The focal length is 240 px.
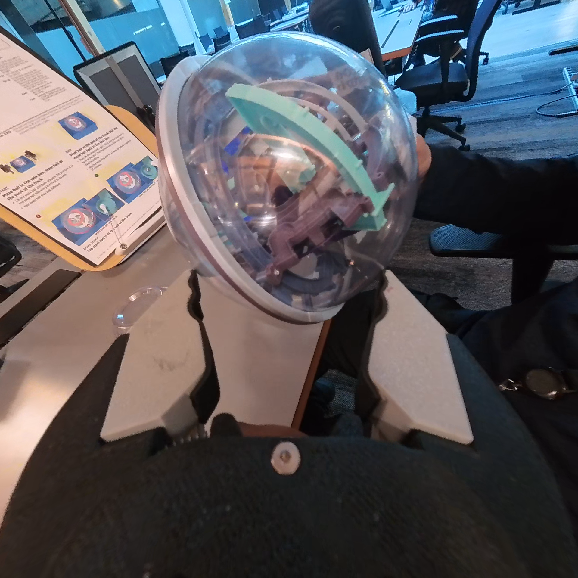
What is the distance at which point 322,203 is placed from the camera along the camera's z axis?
0.338ft

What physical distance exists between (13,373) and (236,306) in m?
0.397

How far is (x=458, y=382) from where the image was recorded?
69 millimetres

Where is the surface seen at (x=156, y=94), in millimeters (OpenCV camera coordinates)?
(-498, -730, 913)

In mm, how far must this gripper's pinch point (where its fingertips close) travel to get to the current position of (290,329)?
187

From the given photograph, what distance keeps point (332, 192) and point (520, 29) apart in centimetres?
575.7

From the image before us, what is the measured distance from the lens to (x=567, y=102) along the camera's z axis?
190.0 centimetres

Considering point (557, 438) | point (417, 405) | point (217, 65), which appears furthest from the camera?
point (557, 438)

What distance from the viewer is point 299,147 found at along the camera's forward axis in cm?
9.9

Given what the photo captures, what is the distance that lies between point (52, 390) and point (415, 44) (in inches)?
87.42

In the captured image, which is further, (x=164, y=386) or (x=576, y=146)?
(x=576, y=146)

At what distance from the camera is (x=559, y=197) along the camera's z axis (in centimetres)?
31.9

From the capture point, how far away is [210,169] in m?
0.098

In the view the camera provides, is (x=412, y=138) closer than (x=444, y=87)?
Yes

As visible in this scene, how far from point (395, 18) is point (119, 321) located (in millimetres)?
2988

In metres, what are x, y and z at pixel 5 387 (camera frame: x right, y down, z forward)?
(-0.456, 0.159, 0.390)

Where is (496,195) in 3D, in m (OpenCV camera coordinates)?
(0.279, -0.126, 0.326)

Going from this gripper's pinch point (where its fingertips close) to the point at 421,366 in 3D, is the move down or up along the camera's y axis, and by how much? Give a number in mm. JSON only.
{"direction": "down", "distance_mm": 38}

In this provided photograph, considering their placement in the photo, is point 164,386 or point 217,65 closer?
point 164,386

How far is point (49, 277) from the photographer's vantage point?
0.591m

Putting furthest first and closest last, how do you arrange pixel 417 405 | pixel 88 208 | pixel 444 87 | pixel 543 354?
pixel 444 87, pixel 88 208, pixel 543 354, pixel 417 405

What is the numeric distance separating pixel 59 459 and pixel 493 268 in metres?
1.514

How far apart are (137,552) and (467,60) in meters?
2.443

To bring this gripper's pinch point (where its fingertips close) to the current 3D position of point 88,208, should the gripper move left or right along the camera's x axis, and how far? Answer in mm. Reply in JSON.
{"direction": "left", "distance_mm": 388}

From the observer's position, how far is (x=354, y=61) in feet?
0.366

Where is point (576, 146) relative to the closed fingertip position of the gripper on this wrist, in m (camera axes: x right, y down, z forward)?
(1.855, -0.906, 1.411)

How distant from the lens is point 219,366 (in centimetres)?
31.7
